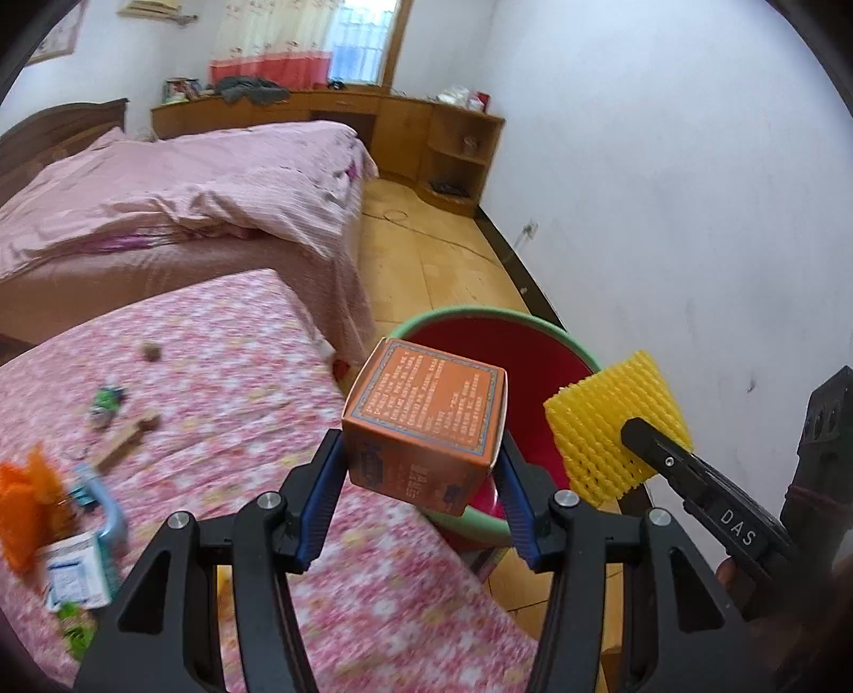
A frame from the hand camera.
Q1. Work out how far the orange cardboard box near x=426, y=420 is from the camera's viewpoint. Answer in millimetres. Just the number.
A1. 99

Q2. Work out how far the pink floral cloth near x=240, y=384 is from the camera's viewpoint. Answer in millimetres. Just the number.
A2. 235

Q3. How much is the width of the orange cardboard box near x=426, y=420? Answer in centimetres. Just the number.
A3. 5.0

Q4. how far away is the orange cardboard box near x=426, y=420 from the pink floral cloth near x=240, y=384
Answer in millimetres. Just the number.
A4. 202

